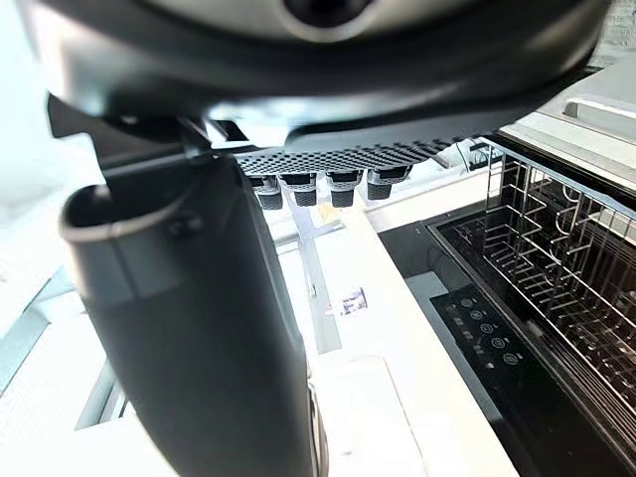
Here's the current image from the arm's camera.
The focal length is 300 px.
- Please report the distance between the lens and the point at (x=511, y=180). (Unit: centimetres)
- 61.4 cm.
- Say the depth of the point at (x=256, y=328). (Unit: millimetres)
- 57 mm.
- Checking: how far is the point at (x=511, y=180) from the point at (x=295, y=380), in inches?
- 27.3 in.
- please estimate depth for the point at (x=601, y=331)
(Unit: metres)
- 0.436 m.
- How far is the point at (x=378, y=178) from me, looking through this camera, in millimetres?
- 124 mm.
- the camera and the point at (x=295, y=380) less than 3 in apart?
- Yes.
